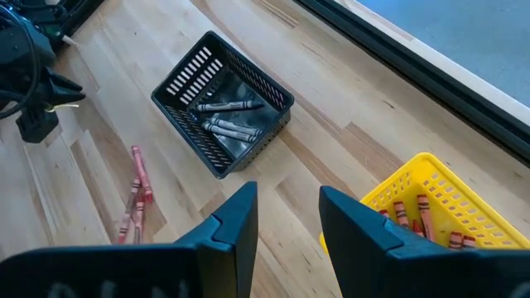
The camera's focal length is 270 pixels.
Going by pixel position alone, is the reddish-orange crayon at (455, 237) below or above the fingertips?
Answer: below
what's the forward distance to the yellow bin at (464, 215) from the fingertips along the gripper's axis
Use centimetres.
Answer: 9.0 centimetres
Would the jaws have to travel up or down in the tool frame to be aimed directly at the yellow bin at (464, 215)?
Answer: down
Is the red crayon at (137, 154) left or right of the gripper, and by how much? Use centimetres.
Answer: left 20.3 centimetres
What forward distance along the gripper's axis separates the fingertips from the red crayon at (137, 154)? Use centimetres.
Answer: 26.2 centimetres
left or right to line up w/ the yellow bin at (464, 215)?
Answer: right
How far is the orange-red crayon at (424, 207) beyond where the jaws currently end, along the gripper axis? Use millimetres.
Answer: 113 millimetres
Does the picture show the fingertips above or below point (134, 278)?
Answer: above
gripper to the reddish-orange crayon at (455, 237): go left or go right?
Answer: right
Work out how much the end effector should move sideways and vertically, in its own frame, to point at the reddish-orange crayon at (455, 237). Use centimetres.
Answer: right 14.9 centimetres; down 9.6 centimetres
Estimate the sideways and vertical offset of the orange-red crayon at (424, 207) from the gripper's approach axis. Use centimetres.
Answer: right 12.9 centimetres; down 7.9 centimetres
